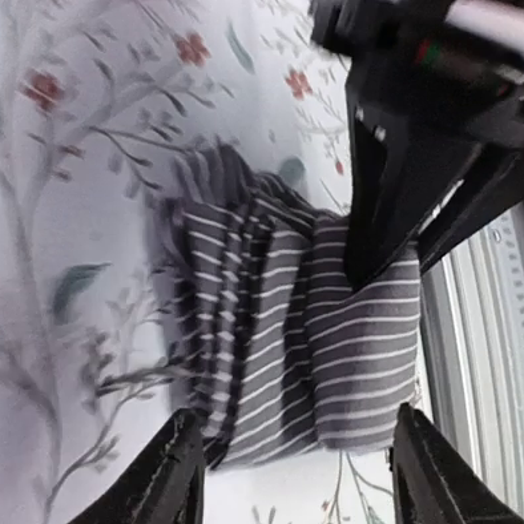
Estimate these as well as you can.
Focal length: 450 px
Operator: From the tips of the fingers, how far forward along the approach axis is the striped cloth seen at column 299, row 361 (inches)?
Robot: 2.4
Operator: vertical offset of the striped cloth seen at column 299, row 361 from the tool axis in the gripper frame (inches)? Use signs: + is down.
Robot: 1.5
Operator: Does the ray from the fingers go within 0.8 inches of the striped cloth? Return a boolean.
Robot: False
